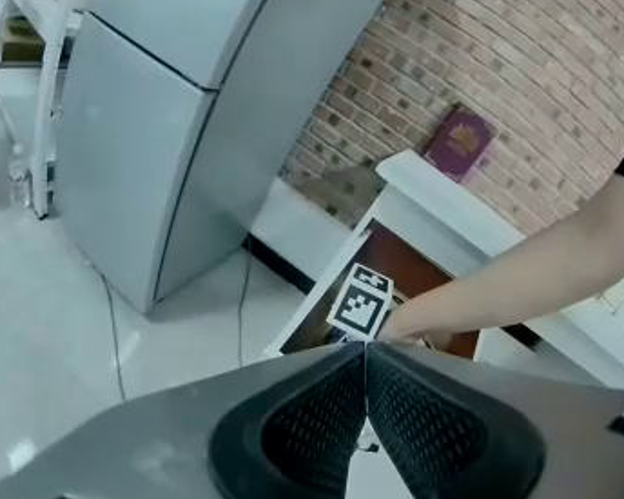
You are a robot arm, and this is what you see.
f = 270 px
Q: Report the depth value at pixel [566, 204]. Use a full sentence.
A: From the viewpoint of this photo, pixel [566, 204] is 70.5 cm away.
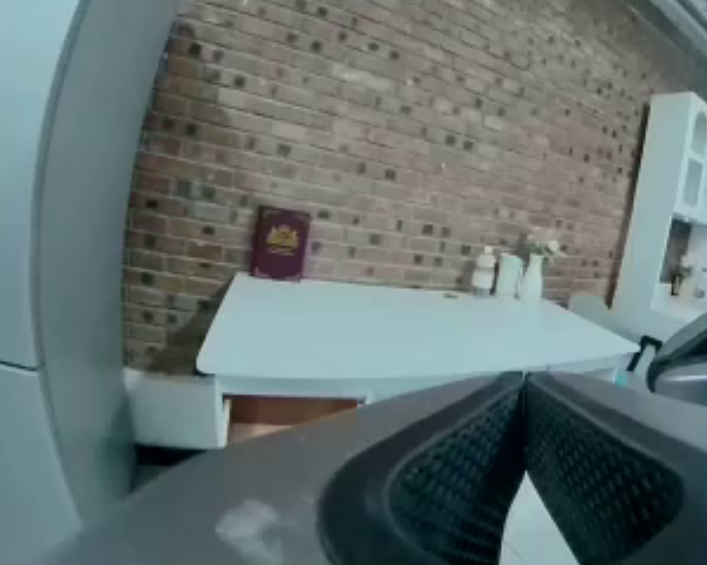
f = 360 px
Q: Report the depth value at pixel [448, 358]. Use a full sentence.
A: From the viewpoint of this photo, pixel [448, 358] is 86.4 cm away.
